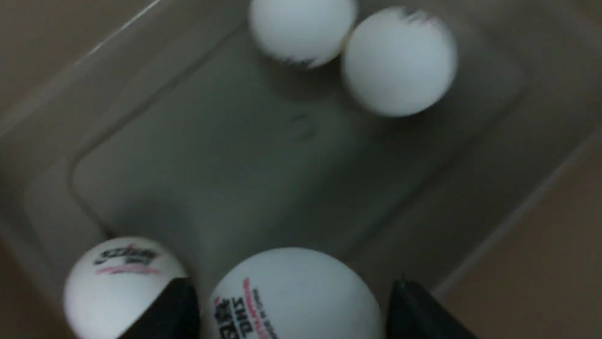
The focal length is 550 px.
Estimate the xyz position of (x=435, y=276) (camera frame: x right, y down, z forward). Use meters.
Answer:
(0.052, 0.041, 0.213)

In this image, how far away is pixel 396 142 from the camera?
229 millimetres

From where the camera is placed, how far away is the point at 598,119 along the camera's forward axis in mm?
234

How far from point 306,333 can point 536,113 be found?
0.583ft

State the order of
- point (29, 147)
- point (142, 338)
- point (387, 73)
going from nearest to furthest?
point (142, 338), point (387, 73), point (29, 147)

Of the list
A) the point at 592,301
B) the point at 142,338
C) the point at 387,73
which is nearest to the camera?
the point at 142,338

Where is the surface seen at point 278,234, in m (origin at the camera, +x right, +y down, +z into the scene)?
(-0.009, 0.026, 0.215)

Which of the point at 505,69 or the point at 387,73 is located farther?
the point at 505,69

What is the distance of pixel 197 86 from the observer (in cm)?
23.4

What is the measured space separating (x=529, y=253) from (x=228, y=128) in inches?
4.85

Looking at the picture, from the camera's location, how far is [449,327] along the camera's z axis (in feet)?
0.31

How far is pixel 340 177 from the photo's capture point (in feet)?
0.73

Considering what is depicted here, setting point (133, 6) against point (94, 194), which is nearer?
point (94, 194)

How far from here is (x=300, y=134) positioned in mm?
229

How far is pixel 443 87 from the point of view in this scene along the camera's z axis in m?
0.20

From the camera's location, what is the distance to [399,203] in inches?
8.70

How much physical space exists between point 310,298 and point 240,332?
1.4cm

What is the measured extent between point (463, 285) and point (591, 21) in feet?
0.40

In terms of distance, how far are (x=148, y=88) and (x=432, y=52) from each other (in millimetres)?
117

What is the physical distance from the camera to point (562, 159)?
0.751ft

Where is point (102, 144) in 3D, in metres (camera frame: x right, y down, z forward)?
(-0.082, -0.010, 0.225)

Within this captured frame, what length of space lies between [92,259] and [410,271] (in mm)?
117

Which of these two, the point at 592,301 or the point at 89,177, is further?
the point at 89,177
